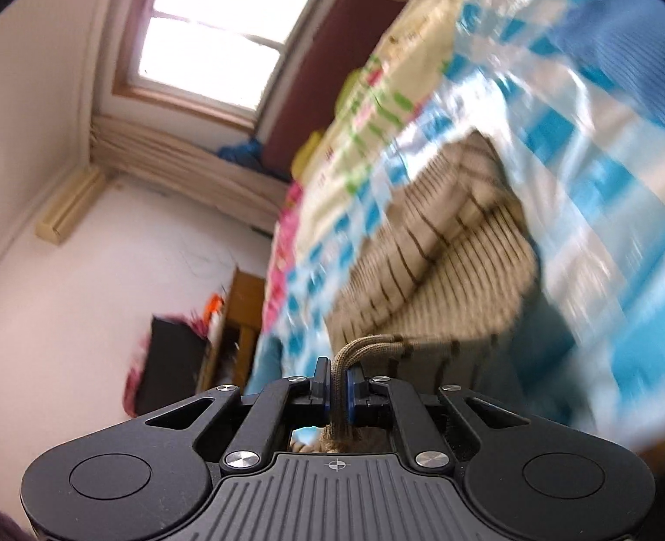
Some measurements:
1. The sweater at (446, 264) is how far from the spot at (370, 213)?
about 0.32 m
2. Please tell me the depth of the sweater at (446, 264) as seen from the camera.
about 0.34 m
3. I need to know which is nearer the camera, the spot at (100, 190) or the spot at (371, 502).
the spot at (371, 502)
